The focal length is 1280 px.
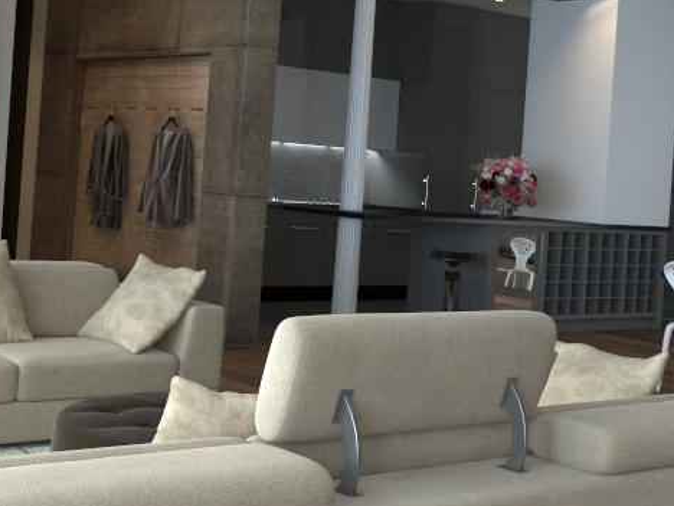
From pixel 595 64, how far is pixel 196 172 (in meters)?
3.97

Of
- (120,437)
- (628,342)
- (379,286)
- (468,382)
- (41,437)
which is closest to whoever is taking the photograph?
(468,382)

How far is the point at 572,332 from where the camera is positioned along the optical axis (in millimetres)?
10993

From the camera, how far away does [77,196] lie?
10.4 metres

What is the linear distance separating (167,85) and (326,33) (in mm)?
3244

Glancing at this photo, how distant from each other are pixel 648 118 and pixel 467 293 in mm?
2460

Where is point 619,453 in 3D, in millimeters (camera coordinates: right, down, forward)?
(645, 454, 2959)

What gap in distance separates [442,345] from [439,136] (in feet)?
33.2

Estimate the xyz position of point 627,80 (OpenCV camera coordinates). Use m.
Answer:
(2.52, -1.50, 11.03)

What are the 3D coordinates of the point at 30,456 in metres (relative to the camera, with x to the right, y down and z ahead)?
(-0.55, 0.37, 2.35)

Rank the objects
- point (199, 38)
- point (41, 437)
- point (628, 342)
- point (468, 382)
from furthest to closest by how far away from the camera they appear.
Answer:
point (628, 342), point (199, 38), point (41, 437), point (468, 382)

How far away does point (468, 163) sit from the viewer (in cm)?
1309

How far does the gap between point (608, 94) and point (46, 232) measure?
193 inches

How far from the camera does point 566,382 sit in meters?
3.93

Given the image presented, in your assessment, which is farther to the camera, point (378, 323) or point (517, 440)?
point (517, 440)

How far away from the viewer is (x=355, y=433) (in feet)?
8.60

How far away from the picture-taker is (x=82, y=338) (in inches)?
232

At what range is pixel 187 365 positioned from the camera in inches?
226

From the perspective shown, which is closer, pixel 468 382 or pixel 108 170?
pixel 468 382

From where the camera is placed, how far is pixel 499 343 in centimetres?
291

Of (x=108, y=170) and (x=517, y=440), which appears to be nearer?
(x=517, y=440)

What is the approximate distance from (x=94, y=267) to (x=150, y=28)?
11.7 feet

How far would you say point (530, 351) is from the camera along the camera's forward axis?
2979mm
